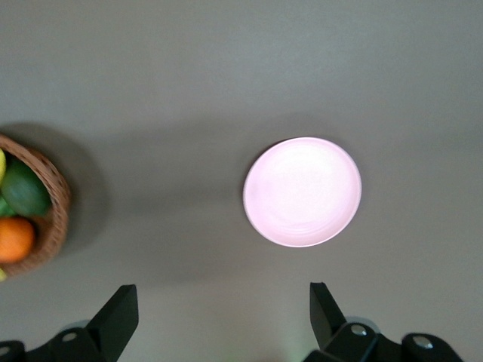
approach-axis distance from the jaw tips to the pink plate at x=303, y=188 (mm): 351
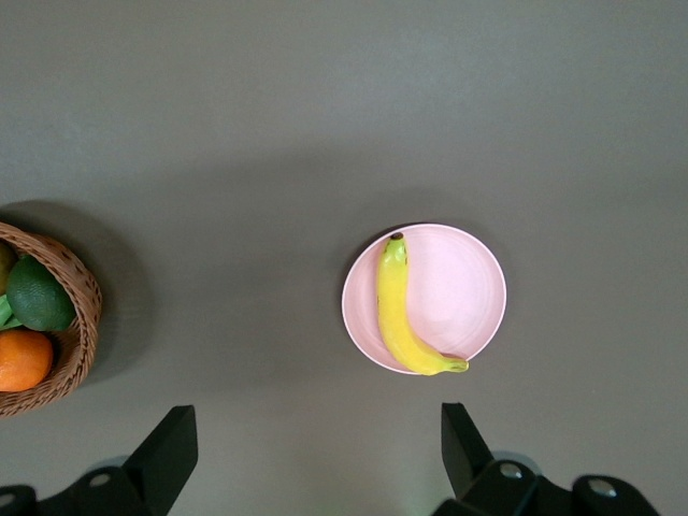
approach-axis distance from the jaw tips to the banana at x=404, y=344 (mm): 336
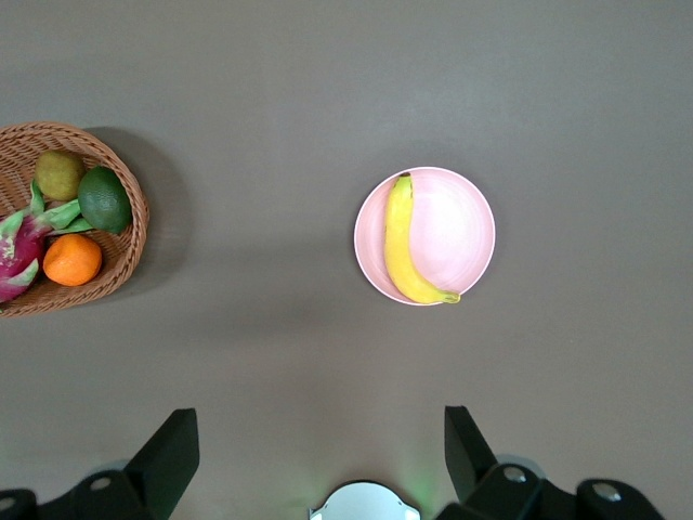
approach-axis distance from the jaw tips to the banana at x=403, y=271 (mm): 429
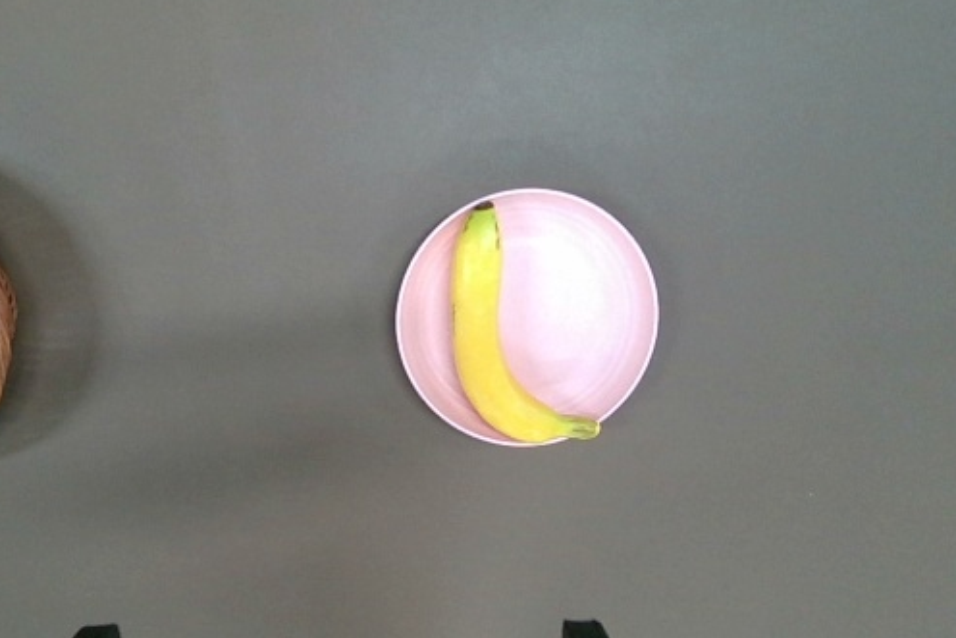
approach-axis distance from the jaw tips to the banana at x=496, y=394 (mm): 405
